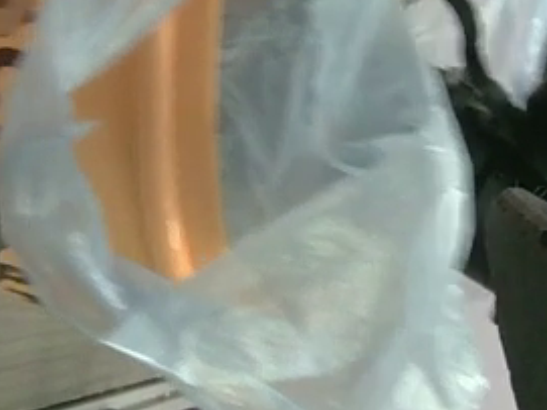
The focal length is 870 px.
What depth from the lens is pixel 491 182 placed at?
28.0 centimetres

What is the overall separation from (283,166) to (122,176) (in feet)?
0.135

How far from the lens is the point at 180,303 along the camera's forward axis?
18.0cm

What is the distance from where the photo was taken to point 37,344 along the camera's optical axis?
2.011ft

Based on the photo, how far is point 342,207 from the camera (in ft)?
0.581

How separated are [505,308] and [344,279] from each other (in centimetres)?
4.2

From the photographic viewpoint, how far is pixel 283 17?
0.200 m

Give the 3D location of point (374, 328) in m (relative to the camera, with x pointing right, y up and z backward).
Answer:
(0.020, -0.024, -0.181)

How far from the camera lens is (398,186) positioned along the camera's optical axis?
17.5 cm

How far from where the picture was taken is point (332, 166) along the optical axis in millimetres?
190

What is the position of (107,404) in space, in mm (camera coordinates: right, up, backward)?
(-132, -157, -714)

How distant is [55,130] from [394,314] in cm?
7.6

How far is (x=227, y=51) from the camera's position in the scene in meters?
0.211

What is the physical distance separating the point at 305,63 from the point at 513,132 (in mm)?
105

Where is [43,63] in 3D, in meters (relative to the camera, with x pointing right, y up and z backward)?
(-0.043, 0.027, -0.161)

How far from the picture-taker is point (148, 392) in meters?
0.787

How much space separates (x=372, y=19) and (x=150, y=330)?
0.081 m
